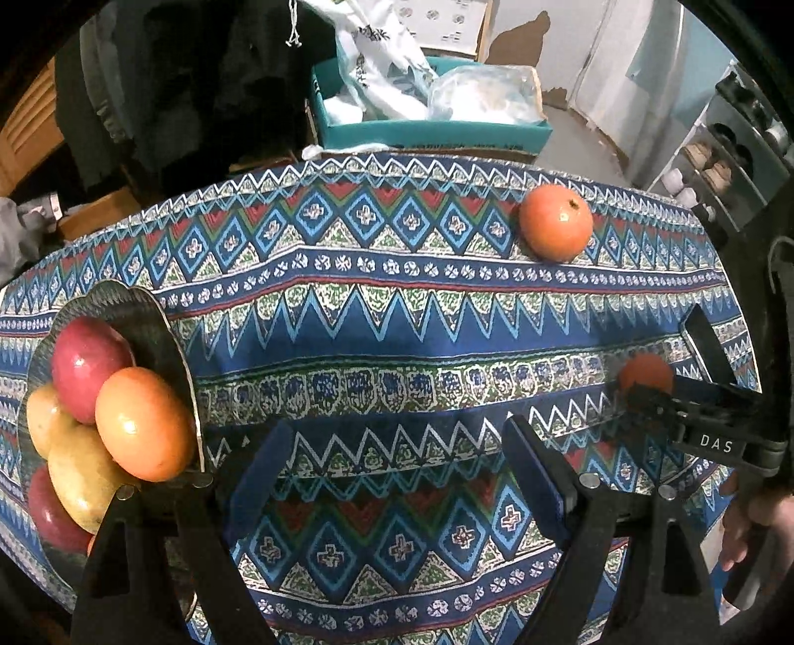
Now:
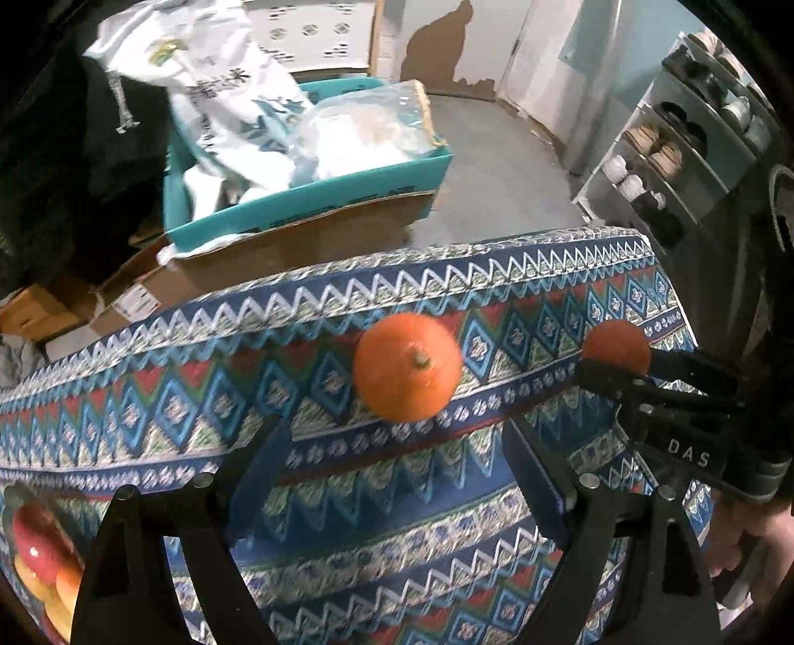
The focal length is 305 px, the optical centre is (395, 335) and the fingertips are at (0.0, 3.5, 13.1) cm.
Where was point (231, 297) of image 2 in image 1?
[418, 157]
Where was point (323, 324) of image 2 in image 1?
[491, 190]
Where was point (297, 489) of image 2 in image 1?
[471, 296]
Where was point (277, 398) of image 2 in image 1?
[456, 228]
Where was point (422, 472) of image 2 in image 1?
[561, 310]
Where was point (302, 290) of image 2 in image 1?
[476, 166]
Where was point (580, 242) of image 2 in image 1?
[650, 199]
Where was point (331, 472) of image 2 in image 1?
[497, 290]
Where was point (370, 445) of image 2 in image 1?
[526, 278]
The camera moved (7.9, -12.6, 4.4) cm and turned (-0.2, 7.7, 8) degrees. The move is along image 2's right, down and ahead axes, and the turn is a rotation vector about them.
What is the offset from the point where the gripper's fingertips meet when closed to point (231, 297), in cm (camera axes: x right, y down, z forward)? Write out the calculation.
In image 1: (418, 157)
Lens distortion: too large to triangulate
Depth ≈ 18.1 cm
Right of the camera ≈ -10.9 cm
Down from the camera ≈ -2.5 cm
Offset = (right, down, depth) − fingertips = (-10.9, -2.5, 18.1) − (0.0, 3.5, 13.1) = (-10.9, -6.0, 5.0) cm
Would the fingertips close on that exact spot? no
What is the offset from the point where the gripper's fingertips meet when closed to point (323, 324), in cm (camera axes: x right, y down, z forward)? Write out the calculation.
In image 1: (491, 190)
Lens distortion: too large to triangulate
Depth ≈ 19.5 cm
Right of the camera = (x − centre x) × depth ÷ focal length = (323 − 395) × 19.5 ÷ 305 = -4.6 cm
Down from the camera = (y − centre y) × depth ÷ focal length = (324 − 335) × 19.5 ÷ 305 = -0.7 cm
Offset = (right, down, depth) − fingertips = (-4.6, -0.7, 19.5) − (0.0, 3.5, 13.1) = (-4.6, -4.2, 6.4) cm
Would the fingertips close on that exact spot? no
